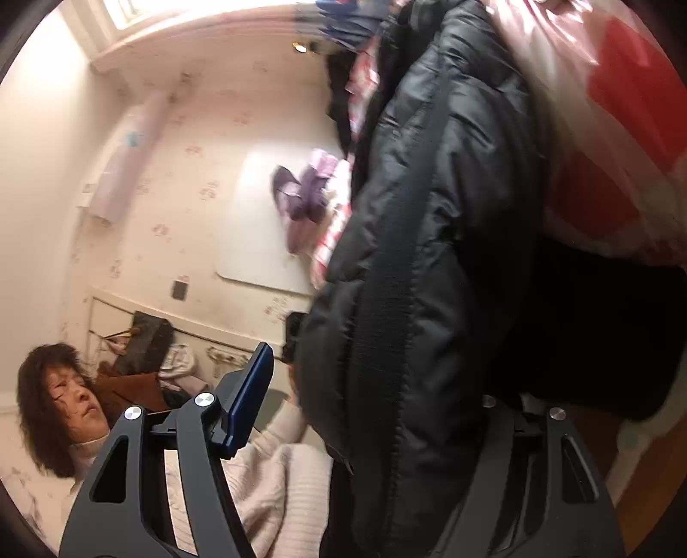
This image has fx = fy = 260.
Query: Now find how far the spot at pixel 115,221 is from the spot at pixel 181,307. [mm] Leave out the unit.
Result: 852
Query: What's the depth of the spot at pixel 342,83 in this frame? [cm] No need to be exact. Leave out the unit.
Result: 113
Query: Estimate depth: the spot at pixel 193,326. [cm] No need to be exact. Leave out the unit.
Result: 119
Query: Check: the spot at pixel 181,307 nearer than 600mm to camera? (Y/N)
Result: N
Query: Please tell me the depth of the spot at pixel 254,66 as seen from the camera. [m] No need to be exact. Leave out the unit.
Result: 1.32
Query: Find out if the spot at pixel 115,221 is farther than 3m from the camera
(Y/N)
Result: N
